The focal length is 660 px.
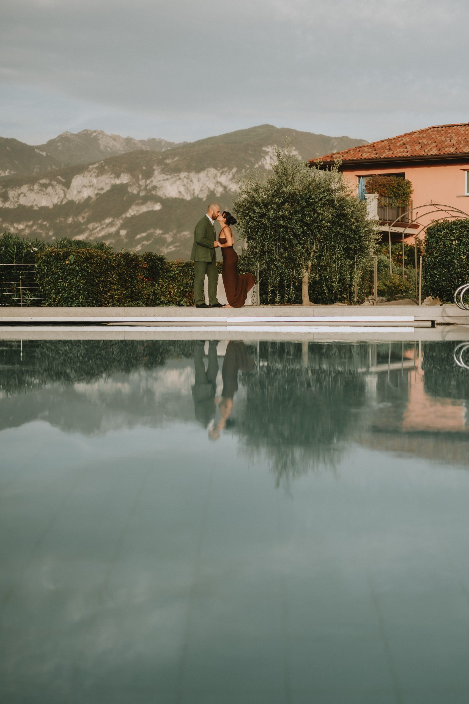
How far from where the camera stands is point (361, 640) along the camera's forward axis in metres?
2.03

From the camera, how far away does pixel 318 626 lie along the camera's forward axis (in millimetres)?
2102

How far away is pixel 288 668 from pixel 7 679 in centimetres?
79

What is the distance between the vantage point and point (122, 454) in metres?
4.24

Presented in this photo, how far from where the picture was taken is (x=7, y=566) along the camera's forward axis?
2.57m

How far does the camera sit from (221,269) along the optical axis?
18.6 m

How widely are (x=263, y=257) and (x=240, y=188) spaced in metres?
1.98

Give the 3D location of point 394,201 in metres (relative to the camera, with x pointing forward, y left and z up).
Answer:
(34.75, -8.36, 7.88)

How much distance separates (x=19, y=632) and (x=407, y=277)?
21580 mm

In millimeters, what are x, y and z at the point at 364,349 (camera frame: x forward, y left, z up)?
(10070, -1972, 44)

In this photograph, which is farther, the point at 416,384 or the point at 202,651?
the point at 416,384

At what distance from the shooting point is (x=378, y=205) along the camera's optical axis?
111 feet

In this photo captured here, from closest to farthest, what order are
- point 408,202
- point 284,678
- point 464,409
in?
point 284,678, point 464,409, point 408,202

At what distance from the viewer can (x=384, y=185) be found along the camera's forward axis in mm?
34906

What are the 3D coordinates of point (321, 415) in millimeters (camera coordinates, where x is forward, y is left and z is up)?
(5336, -697, -513)

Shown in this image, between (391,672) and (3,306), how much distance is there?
18906 millimetres

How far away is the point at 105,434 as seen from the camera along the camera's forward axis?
479 cm

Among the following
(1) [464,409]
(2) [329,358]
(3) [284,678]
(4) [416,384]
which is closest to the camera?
(3) [284,678]

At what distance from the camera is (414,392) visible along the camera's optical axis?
6.49m

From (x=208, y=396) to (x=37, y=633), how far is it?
4.27 m

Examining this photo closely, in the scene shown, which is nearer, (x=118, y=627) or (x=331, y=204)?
(x=118, y=627)

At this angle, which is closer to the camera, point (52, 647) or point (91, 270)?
point (52, 647)

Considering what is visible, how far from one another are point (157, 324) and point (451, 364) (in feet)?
27.2
